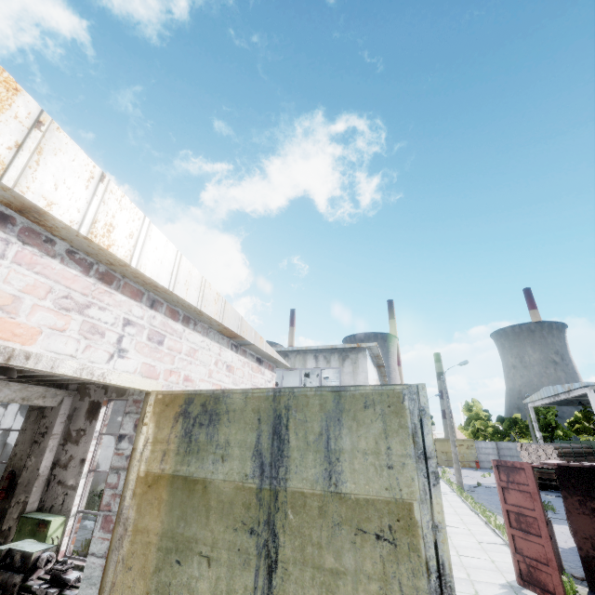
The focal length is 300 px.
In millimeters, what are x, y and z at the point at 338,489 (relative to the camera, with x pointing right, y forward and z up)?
(298, 2143, -1383)

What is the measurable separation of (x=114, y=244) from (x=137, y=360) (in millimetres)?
1205

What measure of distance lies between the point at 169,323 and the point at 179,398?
99 cm

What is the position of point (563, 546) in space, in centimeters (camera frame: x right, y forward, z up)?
(1044, 1166, -974)

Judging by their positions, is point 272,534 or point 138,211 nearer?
point 272,534

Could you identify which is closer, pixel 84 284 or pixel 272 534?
pixel 272 534

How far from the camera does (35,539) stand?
19.9 ft

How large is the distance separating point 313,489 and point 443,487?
98.0 ft

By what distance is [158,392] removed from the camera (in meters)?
3.13

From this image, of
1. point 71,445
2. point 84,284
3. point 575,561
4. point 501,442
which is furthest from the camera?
point 501,442

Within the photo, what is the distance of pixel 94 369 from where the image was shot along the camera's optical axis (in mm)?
2625

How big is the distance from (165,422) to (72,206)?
2.10 metres

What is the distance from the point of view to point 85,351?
2.57m

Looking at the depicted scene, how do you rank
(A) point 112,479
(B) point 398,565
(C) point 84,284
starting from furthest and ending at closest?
(A) point 112,479 > (C) point 84,284 > (B) point 398,565

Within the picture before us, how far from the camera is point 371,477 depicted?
6.88ft

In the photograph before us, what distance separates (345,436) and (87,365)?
2.25m

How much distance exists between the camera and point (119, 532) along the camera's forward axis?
8.75ft

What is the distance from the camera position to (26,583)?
477 centimetres

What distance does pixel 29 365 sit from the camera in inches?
85.0

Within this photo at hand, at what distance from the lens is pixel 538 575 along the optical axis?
767cm

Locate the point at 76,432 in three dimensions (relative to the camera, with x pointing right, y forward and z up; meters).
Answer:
(-5.38, 7.25, -3.30)

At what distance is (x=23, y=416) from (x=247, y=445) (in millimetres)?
27919

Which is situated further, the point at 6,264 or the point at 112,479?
the point at 112,479
